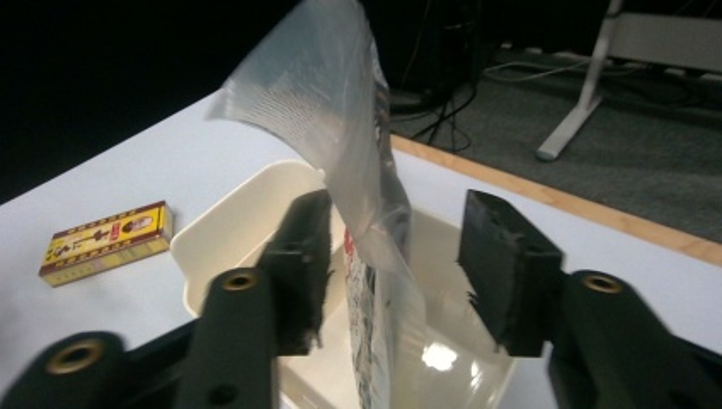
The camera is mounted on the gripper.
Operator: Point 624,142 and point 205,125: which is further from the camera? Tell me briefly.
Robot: The farther one is point 624,142.
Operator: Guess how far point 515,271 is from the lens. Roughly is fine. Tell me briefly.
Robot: Around 7 cm.
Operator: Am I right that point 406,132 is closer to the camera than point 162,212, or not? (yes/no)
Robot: No.
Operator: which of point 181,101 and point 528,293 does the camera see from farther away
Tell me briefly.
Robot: Point 181,101 is farther.
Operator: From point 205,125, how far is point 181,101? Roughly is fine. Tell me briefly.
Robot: About 75 cm apart.
